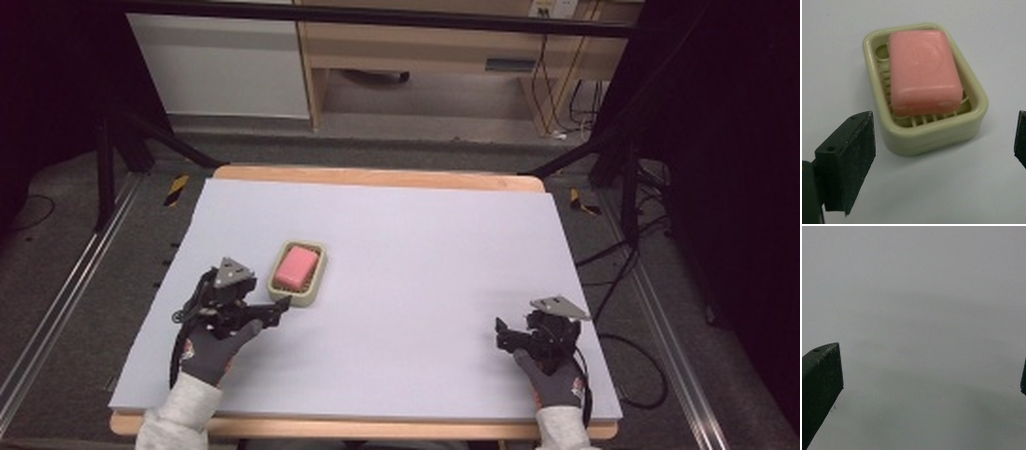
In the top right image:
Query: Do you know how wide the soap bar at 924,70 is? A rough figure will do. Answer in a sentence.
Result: The real-world width of the soap bar at 924,70 is close to 5 cm.
